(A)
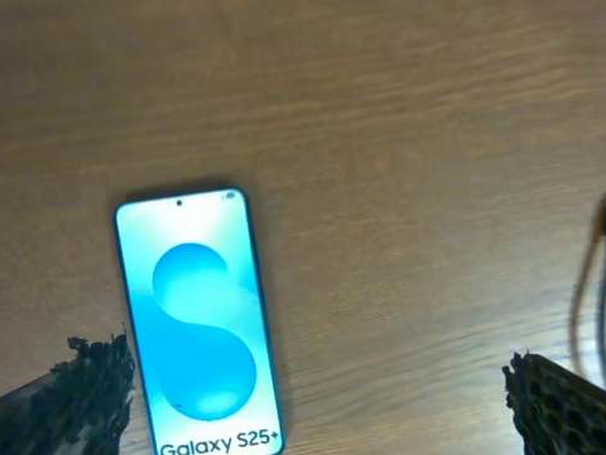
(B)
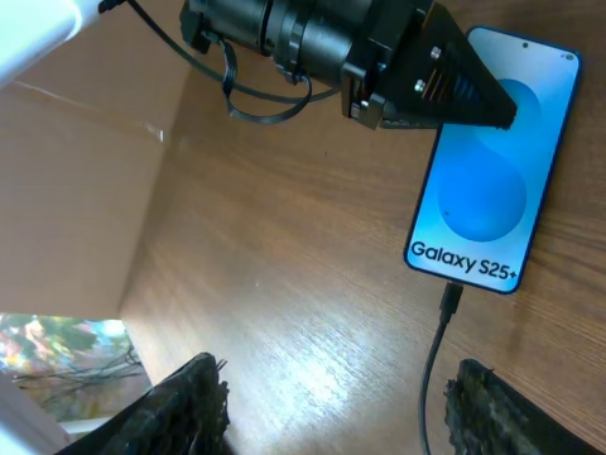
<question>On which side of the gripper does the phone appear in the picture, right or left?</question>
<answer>Right.</answer>
